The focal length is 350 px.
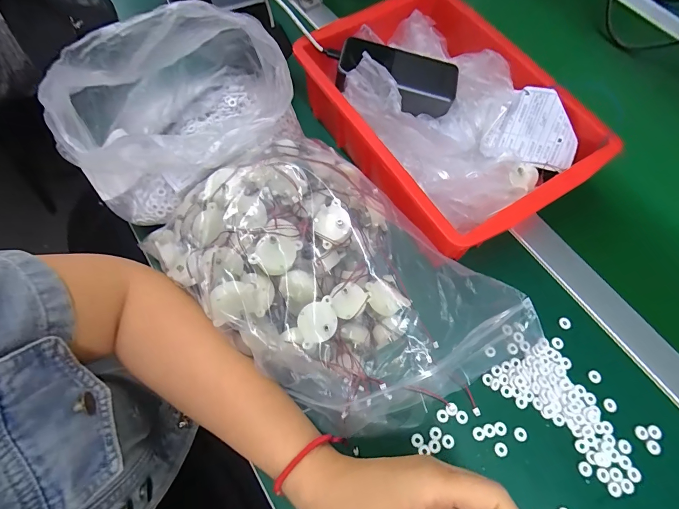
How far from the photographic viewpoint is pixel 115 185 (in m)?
0.341

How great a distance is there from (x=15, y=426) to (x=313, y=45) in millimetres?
406

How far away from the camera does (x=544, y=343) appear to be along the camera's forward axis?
33.8 cm

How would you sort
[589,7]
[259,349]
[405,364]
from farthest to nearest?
1. [589,7]
2. [405,364]
3. [259,349]

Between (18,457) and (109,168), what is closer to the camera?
(18,457)

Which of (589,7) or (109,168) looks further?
(589,7)

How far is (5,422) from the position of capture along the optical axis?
0.197 meters

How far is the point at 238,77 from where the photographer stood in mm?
396

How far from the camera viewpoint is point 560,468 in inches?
11.88

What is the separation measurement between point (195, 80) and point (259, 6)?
0.166 meters

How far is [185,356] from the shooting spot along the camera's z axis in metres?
0.277

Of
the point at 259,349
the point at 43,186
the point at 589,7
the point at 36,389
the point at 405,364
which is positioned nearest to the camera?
the point at 36,389

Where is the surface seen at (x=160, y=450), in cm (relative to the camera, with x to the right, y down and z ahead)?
(-16.5, 18.1, 32.3)

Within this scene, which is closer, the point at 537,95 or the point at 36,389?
the point at 36,389

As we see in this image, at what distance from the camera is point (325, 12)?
53.8 cm

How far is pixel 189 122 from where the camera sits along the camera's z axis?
385 millimetres

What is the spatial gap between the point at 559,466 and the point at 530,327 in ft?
0.430

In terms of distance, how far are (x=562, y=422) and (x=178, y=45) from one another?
464mm

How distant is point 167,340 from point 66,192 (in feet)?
3.870

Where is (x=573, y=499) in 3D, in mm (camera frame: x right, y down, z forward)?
(197, 206, 294)

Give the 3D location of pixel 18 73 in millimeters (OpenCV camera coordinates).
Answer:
(-705, -398, 766)

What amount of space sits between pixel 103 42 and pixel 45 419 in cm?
25.4

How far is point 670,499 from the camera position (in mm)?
294
